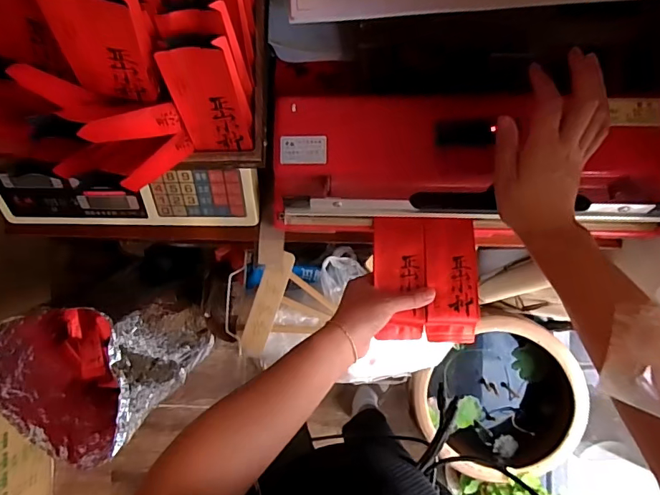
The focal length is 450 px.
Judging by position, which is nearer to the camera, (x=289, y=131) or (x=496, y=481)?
(x=289, y=131)

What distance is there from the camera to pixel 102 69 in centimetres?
31.5

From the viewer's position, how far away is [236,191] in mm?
517

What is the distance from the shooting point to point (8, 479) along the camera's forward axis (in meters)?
1.07

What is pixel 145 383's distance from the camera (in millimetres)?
900

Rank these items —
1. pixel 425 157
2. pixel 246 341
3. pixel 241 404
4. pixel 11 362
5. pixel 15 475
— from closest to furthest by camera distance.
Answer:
pixel 241 404 → pixel 425 157 → pixel 246 341 → pixel 11 362 → pixel 15 475

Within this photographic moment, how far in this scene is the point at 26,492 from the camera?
1136 mm

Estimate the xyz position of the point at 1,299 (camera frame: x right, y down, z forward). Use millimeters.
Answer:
(-869, 138, 1118)

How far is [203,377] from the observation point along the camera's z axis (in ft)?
4.09

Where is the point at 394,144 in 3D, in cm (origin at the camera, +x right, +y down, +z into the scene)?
(6.6, -11.1, 49.1)

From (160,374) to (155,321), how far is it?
0.382 ft

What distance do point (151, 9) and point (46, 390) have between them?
1.00m

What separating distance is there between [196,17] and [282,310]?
46.5cm

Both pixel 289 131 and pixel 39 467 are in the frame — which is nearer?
pixel 289 131

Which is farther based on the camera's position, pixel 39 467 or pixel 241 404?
pixel 39 467

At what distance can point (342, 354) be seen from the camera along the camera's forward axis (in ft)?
1.48

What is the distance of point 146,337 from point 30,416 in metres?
0.30

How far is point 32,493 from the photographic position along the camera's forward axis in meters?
1.16

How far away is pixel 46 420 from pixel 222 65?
93.4 cm

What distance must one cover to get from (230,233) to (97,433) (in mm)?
663

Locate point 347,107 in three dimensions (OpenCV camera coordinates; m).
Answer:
(0.017, -0.154, 0.502)

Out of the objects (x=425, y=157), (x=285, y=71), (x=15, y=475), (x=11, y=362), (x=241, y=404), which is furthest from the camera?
(x=15, y=475)

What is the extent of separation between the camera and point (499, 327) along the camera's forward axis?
39.74 inches
